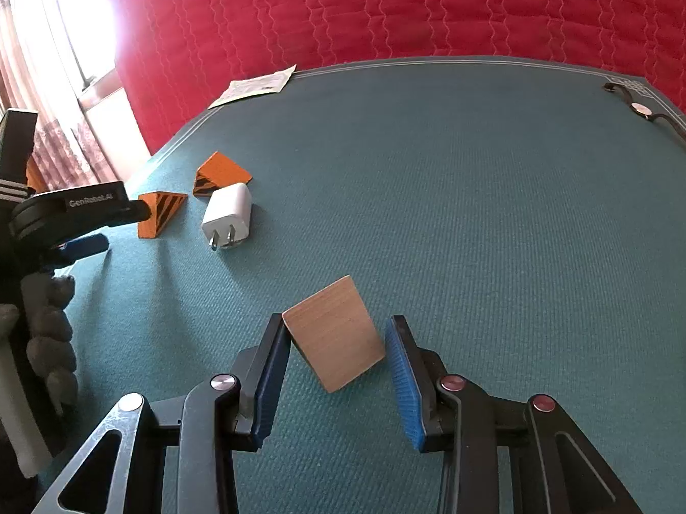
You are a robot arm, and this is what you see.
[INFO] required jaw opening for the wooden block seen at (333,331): 29 mm
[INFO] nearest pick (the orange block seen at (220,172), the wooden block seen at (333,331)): The wooden block
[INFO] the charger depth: 198 mm
